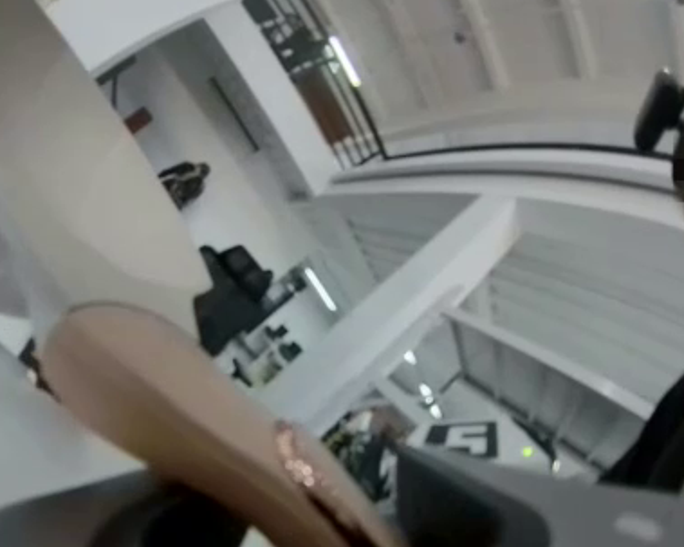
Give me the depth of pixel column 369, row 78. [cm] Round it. 590 centimetres, roughly.
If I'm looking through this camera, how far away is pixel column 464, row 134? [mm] It's about 4623 millimetres away.
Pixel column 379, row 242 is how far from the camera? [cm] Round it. Maybe 335 centimetres.
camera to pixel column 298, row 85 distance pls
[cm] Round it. 316 centimetres from the camera.
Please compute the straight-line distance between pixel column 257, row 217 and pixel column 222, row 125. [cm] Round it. Best guess: 146 centimetres.
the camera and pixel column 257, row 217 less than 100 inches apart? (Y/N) N
